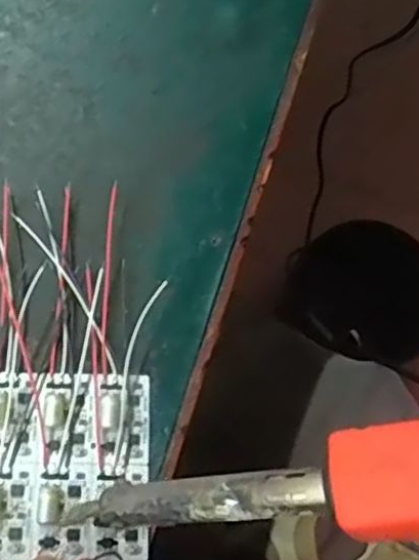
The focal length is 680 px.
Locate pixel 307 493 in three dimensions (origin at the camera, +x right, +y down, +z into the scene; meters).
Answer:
(0.028, 0.061, 0.208)

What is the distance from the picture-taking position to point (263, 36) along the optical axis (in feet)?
1.111

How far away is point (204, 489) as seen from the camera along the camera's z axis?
0.725 ft

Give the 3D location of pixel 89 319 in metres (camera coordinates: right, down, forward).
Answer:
(-0.051, 0.016, 0.287)

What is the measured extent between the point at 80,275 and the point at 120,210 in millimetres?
36

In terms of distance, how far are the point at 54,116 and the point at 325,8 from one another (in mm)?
460

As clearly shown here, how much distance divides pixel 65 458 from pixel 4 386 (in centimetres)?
3.8

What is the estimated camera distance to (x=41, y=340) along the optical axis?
28.9cm

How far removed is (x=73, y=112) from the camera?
1.032ft

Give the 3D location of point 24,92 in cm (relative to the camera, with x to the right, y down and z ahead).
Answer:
(-9.0, -9.1, 31.4)

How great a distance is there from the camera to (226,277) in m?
0.309

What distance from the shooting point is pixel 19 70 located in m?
0.316

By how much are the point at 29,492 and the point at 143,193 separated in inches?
5.33

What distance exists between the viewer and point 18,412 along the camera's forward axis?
0.913 ft

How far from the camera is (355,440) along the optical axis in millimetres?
202

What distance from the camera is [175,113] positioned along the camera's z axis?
0.322 metres
